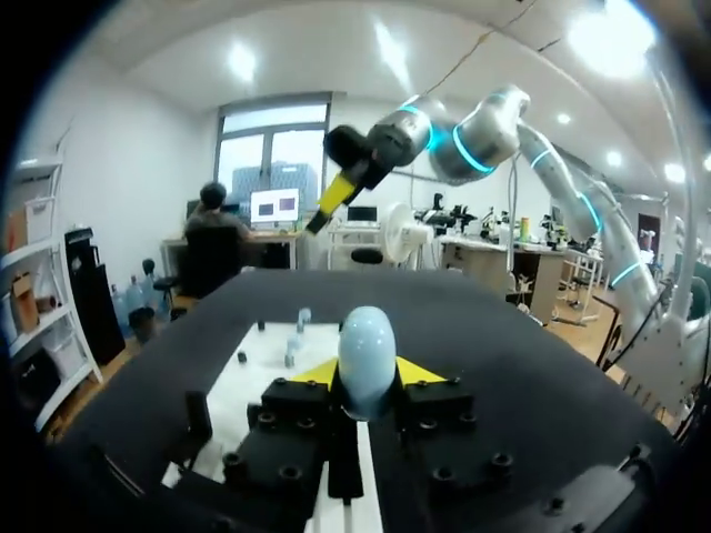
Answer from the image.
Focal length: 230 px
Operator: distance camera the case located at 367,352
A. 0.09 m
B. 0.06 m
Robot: A
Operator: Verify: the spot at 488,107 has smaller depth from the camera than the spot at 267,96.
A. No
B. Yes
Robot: B
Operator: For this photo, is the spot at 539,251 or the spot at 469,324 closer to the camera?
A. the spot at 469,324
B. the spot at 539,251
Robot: A
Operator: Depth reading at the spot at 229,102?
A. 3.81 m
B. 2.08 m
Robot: B
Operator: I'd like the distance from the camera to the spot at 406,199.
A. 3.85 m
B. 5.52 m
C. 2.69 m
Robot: C
